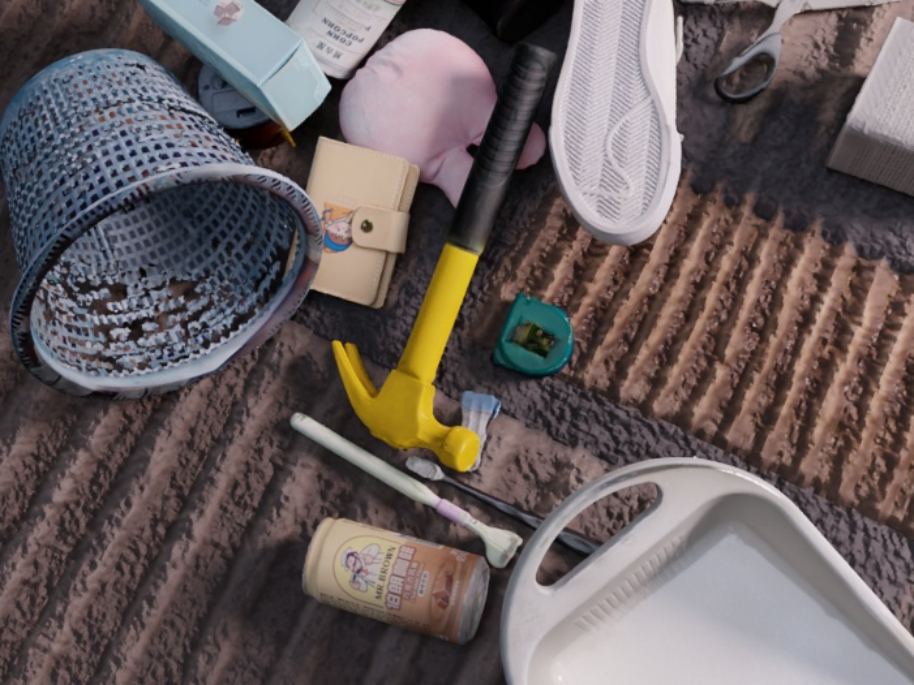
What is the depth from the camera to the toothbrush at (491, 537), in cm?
84.7
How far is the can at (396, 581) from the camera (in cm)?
80.5
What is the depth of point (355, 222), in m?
0.889
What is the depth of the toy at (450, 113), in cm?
91.1
